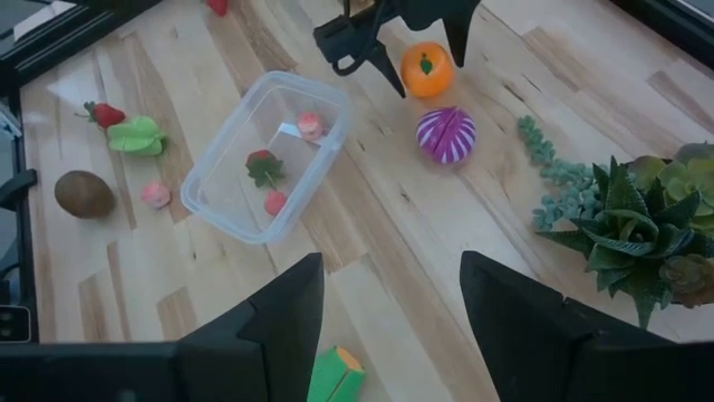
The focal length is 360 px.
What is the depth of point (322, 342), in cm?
32.3
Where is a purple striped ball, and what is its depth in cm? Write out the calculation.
Position in the image: (444, 128)
Endpoints: (418, 141), (474, 130)
Apparent size = √((474 - 418)² + (141 - 130)²) = 57 px
Real size ≈ 5.2 cm
Depth = focal length · real size / apparent size = 360 · 5.2 / 57 = 32.8 cm
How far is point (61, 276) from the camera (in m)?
0.420
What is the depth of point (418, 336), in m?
0.307
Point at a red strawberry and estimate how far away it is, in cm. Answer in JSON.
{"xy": [107, 116], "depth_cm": 47.7}
